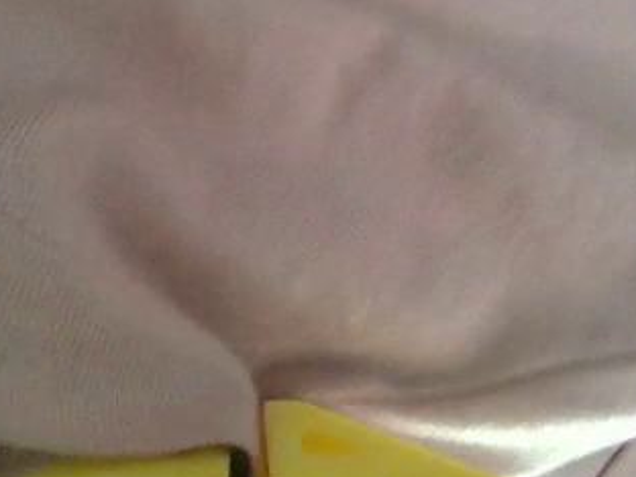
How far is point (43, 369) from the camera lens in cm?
9.0

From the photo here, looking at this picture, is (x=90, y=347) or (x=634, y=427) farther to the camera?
(x=634, y=427)

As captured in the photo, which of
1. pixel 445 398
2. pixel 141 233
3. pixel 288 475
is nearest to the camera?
pixel 288 475

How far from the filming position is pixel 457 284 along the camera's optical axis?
120mm

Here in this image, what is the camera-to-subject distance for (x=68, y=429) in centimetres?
9.0

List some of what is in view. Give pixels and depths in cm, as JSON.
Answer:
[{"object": "shirt", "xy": [298, 64], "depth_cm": 10.7}]

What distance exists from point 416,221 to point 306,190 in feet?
0.06

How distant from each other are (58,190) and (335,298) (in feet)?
0.13

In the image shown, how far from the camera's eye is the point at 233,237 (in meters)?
0.10

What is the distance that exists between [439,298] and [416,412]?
0.053 feet

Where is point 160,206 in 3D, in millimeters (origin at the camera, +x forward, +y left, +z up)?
(100, 20, 4)

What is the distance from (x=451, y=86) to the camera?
0.12 meters

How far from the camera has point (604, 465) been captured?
0.462 feet

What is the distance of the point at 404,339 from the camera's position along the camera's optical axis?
0.12 m

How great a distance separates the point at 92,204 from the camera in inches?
3.72

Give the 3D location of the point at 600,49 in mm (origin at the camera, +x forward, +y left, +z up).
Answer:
(127, -44, 30)

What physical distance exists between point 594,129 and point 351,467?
0.249 feet
